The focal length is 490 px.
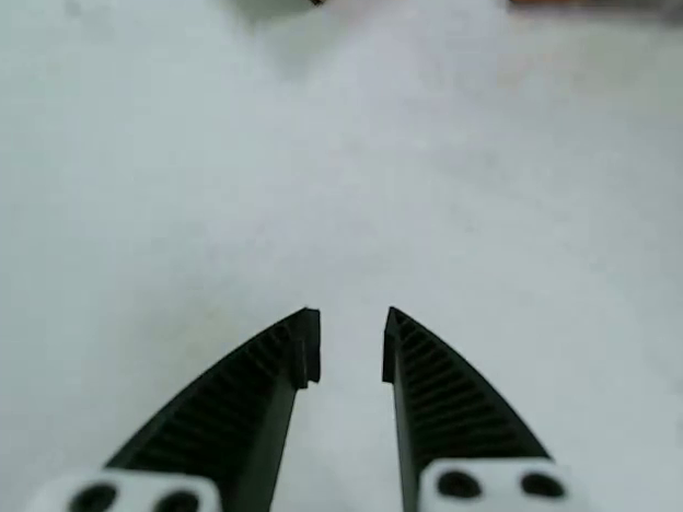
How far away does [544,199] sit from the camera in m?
0.19

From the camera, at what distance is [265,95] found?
0.792 feet

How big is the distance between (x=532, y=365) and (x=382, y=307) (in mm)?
65

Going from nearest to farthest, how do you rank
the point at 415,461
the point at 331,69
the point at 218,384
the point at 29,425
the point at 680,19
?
the point at 415,461
the point at 218,384
the point at 680,19
the point at 331,69
the point at 29,425

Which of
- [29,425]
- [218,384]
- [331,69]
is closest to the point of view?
[218,384]

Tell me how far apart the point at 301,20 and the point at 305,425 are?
0.19 m

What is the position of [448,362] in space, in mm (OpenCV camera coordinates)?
(23, 23, 107)

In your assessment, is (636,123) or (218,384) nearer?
(218,384)

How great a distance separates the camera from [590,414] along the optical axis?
189 mm

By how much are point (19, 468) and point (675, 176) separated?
0.39 m

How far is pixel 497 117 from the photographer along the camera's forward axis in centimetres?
20.0

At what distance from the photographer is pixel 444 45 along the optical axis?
0.682ft

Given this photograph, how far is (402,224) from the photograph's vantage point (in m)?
0.21

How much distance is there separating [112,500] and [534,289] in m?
0.17

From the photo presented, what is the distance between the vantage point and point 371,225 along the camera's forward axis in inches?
8.67

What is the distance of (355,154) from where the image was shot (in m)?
0.22

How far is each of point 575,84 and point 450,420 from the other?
15.4 cm

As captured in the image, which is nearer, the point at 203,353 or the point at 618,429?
the point at 618,429

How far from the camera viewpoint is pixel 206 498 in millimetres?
70

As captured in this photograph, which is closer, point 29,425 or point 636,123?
point 636,123

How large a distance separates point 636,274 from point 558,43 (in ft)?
0.30

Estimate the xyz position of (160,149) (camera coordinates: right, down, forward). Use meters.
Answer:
(-0.097, -0.057, 0.266)

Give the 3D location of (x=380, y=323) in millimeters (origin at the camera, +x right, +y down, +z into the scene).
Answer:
(17, 30, 219)
